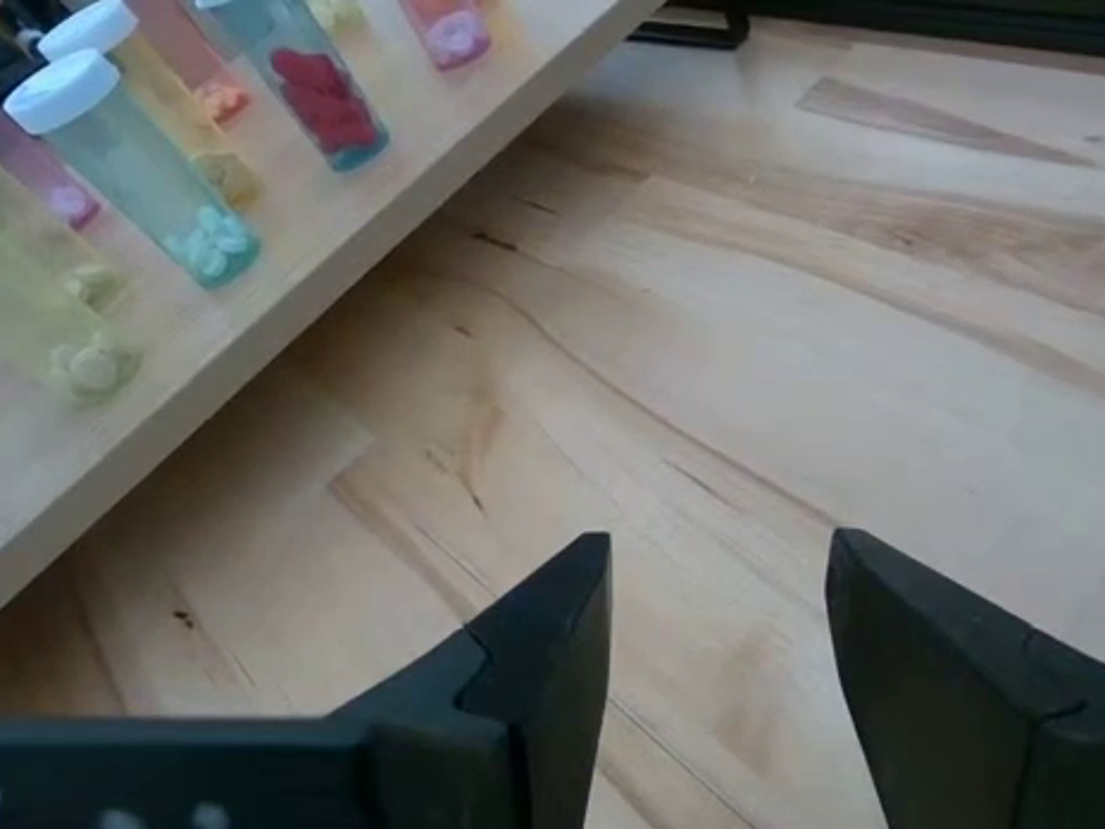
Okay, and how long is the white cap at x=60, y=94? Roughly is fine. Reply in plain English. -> 0.03 meters end to end.
